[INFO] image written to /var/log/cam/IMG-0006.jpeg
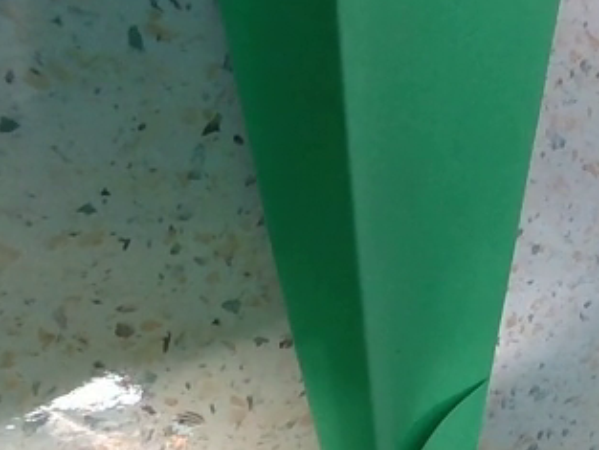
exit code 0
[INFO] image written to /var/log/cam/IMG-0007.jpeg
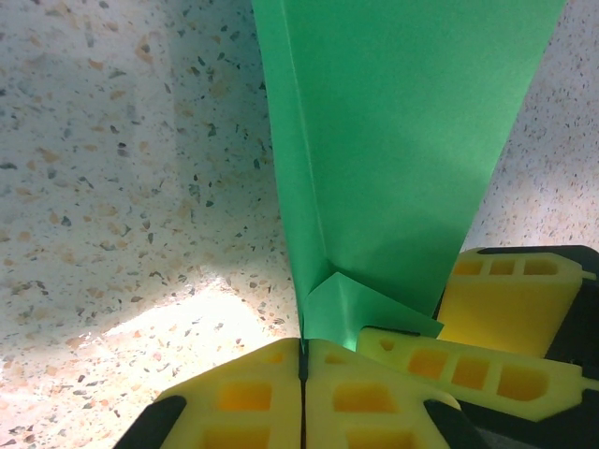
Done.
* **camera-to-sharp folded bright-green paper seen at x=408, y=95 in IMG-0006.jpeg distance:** 0.115m
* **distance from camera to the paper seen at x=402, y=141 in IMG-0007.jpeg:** 0.100m
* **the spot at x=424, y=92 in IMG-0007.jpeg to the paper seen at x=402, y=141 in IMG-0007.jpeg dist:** 0.014m
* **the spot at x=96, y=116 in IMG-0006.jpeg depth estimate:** 0.101m
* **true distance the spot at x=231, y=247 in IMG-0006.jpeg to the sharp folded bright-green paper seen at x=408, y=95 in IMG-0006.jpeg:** 0.036m
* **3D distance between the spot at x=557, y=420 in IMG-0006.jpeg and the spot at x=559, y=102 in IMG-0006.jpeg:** 0.074m
